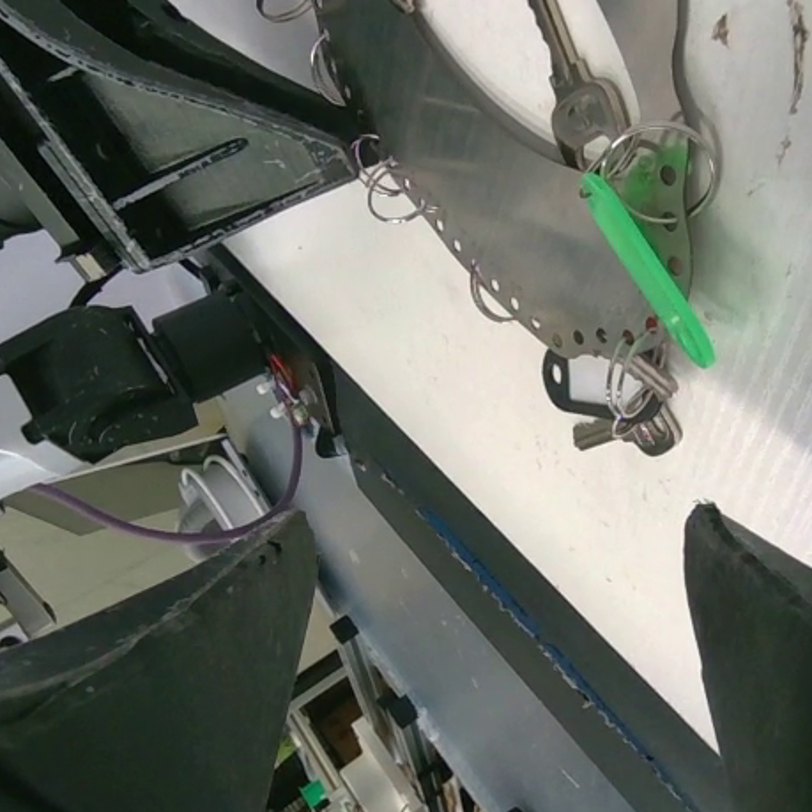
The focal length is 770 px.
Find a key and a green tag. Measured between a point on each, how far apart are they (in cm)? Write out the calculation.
Key: at (589, 115), depth ≈ 17.0 cm
Green tag: at (616, 222), depth ≈ 15.3 cm
Gap in the image plane ≈ 2.9 cm
Depth gap = 17.0 - 15.3 = 1.7 cm
Distance = √(gap in the image plane² + depth gap²) = √(2.9² + 1.7²) = 3.4 cm
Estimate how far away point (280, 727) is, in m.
0.124
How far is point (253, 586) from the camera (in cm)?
11.0
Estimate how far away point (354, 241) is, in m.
0.320
